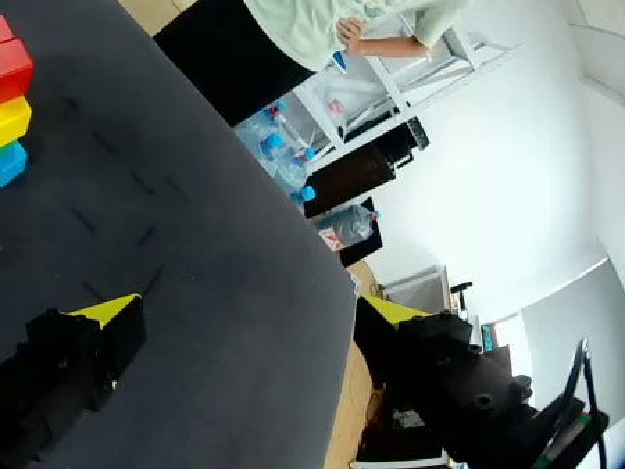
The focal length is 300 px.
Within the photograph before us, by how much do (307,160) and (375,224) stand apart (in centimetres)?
78.0

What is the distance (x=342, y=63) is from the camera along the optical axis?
50.86 inches

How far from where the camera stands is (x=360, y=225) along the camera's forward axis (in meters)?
1.870

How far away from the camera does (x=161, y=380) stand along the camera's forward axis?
8.90 inches

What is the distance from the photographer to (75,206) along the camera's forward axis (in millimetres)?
203

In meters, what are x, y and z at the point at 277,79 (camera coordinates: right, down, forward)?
(-0.078, -0.382, 0.651)

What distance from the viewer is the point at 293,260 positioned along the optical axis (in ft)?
1.550

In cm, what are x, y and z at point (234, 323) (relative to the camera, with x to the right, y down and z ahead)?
(-8.8, 10.8, 32.7)

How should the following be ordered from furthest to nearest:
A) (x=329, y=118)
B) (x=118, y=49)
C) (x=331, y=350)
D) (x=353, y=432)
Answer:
1. (x=353, y=432)
2. (x=329, y=118)
3. (x=331, y=350)
4. (x=118, y=49)

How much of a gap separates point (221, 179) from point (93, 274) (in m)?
0.229

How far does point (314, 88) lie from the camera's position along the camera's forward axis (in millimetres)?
1511

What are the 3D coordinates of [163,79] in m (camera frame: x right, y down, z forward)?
(-0.214, -0.227, 0.347)

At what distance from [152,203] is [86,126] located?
11.5 cm

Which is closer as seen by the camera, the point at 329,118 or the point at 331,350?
the point at 331,350

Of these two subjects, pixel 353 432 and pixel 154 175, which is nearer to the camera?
pixel 154 175

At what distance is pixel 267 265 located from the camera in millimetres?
413

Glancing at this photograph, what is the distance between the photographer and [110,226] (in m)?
0.231

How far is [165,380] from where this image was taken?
230mm

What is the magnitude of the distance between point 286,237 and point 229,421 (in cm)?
29.6

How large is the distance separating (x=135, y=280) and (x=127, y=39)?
14.10 inches

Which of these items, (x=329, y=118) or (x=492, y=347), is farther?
(x=492, y=347)

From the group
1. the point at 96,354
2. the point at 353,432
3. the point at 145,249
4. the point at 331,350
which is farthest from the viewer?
the point at 353,432

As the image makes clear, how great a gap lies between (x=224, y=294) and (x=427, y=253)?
2.313 m
